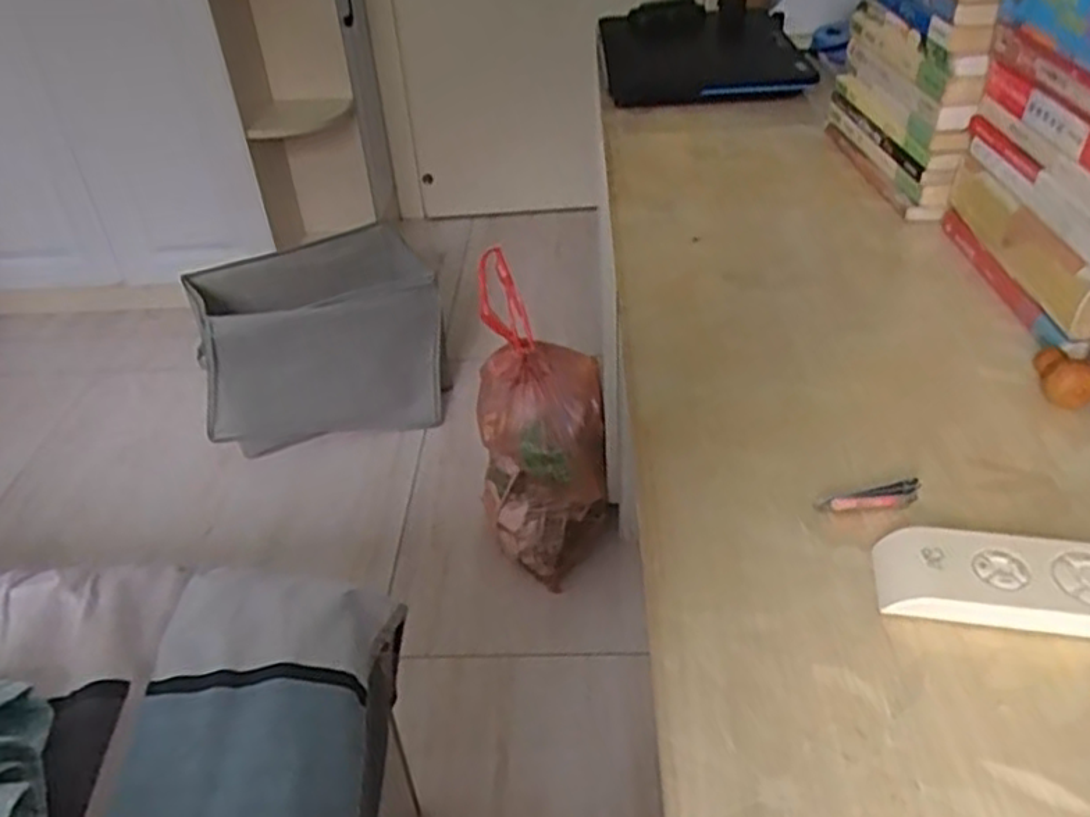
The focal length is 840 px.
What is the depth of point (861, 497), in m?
0.456
